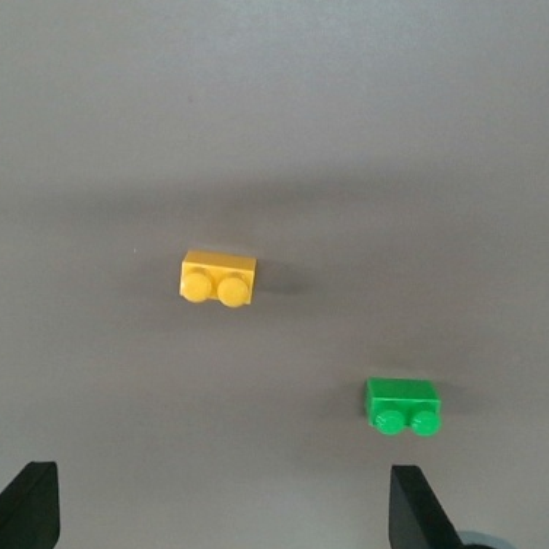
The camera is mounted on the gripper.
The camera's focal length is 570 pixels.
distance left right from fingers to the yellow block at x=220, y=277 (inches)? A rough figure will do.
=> 1 in left
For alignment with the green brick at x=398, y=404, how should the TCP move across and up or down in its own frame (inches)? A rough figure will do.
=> 5 in right; 4 in down
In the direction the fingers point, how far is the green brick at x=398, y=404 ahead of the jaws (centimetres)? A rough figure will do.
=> 35 cm
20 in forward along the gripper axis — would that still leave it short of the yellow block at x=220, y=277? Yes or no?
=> no
